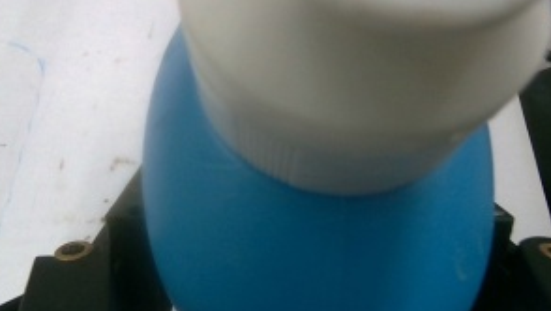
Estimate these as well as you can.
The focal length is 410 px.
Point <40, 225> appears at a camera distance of 8.3 in.
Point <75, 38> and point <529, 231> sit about 11.8 in from each other.
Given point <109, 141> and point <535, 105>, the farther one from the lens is point <535, 105>.
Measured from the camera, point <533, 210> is 9.2 in away.
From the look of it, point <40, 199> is 8.5 in from the camera.
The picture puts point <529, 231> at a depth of 9.0 in.
